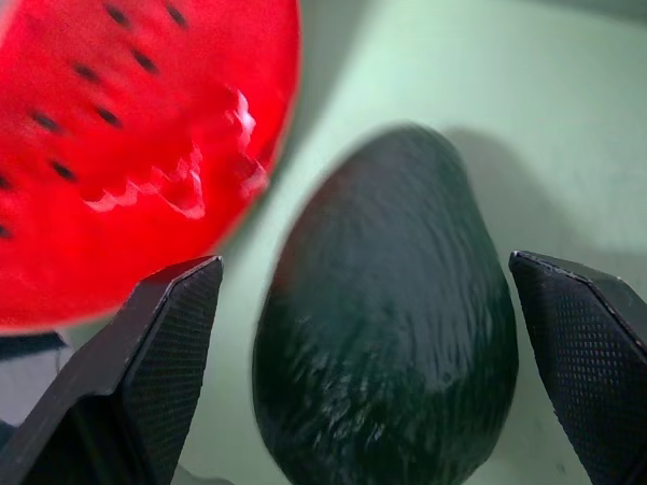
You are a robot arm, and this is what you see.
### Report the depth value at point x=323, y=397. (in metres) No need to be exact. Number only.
0.08

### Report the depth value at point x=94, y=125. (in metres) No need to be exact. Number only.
0.12

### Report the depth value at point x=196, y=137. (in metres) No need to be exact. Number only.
0.13

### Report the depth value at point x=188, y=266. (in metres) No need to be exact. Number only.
0.09

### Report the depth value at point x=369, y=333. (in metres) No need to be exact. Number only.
0.08

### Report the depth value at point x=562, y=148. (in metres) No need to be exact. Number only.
0.11

